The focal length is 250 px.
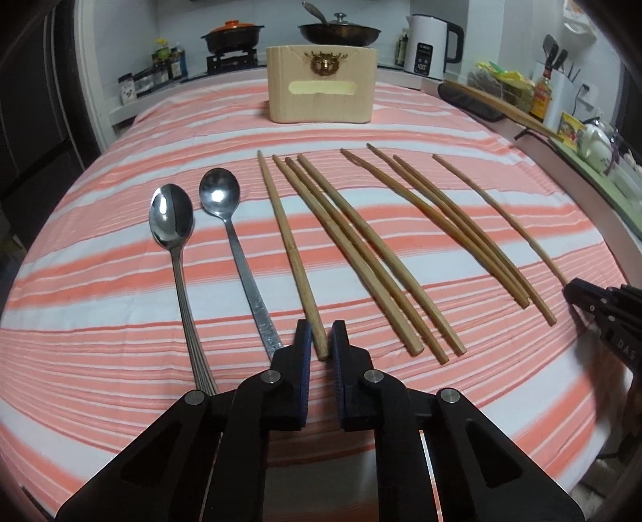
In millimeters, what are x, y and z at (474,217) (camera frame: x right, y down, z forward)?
(144, -44, 192)

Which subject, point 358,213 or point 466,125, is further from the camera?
point 466,125

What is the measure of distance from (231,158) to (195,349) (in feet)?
0.70

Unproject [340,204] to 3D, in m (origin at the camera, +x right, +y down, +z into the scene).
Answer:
(0.017, -0.048, 0.191)

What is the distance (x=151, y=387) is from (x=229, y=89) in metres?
0.69

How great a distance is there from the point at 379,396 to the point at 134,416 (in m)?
0.13

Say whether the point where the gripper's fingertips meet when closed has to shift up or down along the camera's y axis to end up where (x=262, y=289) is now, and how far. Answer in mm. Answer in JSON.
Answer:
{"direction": "up", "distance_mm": 21}

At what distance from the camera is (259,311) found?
0.437 feet

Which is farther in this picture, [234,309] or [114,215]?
[114,215]

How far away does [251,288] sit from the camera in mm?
143

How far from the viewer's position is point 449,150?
0.935 ft

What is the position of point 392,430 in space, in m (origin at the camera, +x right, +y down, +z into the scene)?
(0.019, 0.043, 0.052)

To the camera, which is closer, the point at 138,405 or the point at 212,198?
the point at 138,405

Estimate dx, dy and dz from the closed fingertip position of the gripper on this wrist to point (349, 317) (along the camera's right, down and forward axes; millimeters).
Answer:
(17, -7, 1)

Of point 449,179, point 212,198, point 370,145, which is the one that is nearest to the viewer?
point 212,198

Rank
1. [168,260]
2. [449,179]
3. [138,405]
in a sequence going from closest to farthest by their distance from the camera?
[138,405], [168,260], [449,179]

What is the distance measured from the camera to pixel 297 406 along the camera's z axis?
6.5 centimetres

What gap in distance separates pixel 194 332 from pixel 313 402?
7.5cm

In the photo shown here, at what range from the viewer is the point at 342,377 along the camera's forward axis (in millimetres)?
77

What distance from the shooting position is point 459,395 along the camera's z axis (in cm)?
6.1

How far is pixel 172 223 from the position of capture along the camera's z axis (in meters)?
0.16

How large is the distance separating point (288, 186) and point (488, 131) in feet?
1.53

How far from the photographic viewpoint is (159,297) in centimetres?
13.6

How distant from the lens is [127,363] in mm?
105

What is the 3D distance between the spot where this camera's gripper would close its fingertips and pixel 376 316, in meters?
0.03

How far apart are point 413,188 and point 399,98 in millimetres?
432

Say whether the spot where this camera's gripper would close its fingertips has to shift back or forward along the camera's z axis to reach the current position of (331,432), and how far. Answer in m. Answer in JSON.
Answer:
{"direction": "back", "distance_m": 0.038}
